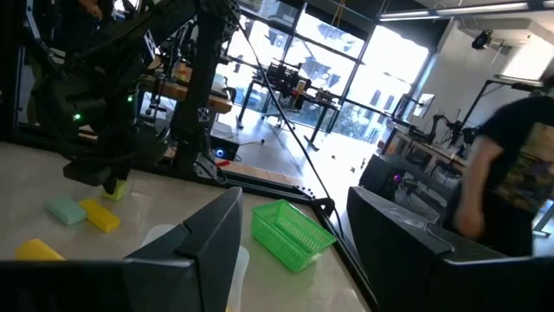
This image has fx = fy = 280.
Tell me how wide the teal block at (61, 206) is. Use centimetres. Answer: Just about 3.5 centimetres.
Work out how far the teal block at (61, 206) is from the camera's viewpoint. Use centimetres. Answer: Approximately 44.5 centimetres.
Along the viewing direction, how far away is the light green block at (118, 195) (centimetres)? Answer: 51.8 centimetres, roughly.
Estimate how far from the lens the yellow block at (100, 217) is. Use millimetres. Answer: Maybe 452 millimetres.
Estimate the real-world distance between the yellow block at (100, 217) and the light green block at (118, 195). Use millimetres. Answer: It's about 71 millimetres.
